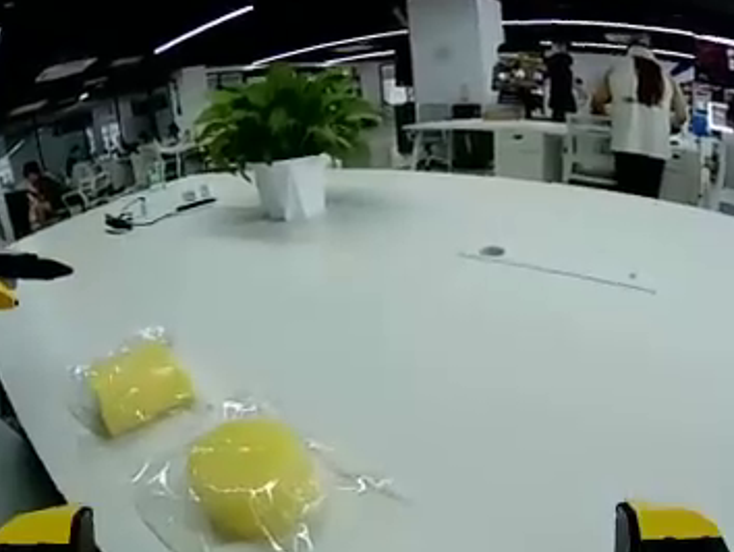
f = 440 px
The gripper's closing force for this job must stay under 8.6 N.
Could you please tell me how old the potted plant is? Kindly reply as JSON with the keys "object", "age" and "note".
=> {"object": "potted plant", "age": null, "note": "The plant's age can't be told from a photo."}
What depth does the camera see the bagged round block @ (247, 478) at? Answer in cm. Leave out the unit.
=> 23.6
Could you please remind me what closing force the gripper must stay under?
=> The gripper's closing force must stay under 8.6 N.
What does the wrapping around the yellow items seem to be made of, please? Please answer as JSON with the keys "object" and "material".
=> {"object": "wrapping around the yellow items", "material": "clear plastic"}
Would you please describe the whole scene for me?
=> A broad white table holds two yellow items in clear wrapping near the front and a leafy green plant in a white pot further back, with a black cable to the plant's left. Behind it is an office-like room with desks, a pillar, strip lights and a few people. Yellow and black gripper parts show at the edges of the view.
